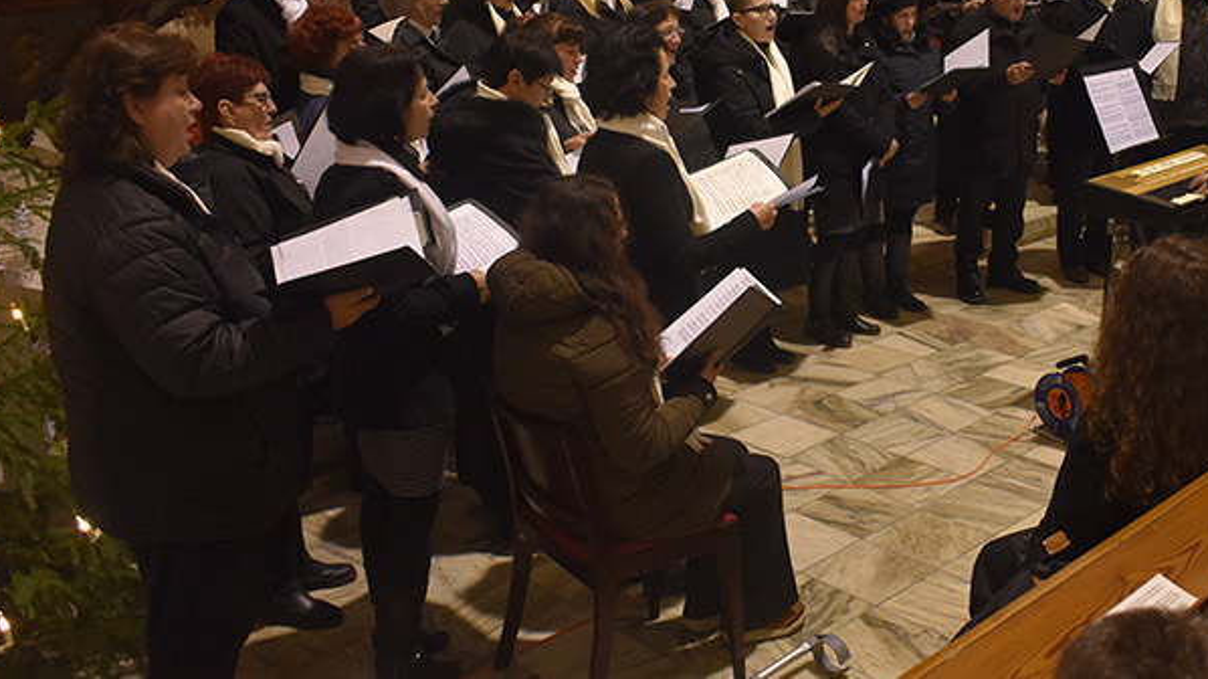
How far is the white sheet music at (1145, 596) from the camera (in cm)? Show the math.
Endpoints: (1105, 612), (1196, 605)
Actual size ≈ 17.0 cm
Size in pixels = sqrt((1196 - 1105)^2 + (612 - 605)^2) = 91 px
Focal length ≈ 1380 px
Distance = focal length * actual size / size in pixels = 1380 * 17.0 / 91 = 257.8 cm
